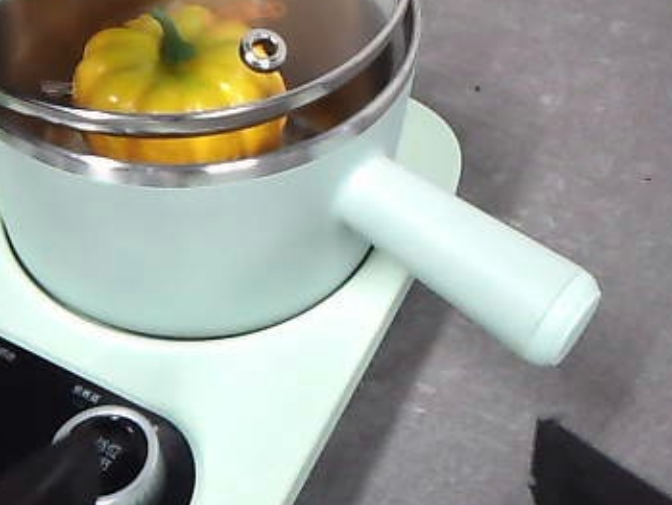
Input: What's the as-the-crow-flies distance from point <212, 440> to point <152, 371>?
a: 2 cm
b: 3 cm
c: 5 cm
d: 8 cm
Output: b
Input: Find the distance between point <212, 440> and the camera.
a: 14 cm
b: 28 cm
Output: b
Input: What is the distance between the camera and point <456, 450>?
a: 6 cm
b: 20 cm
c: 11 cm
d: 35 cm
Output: d
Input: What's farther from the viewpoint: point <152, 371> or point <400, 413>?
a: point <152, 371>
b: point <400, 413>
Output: b
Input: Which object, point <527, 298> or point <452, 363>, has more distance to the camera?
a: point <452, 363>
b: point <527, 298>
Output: a
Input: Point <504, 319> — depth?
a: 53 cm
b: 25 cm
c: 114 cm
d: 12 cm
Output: b
